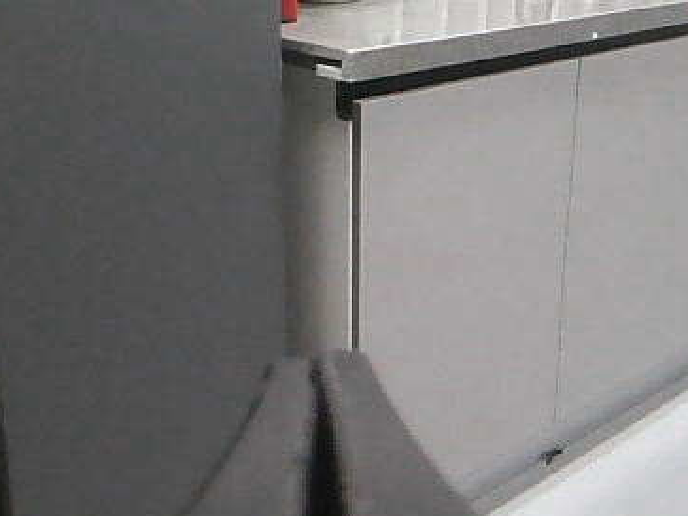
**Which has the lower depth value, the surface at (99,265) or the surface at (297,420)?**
The surface at (297,420) sits closer.

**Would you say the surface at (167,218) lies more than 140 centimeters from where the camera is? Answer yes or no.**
no

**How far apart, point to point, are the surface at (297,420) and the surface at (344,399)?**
Close to 0.7 centimeters.

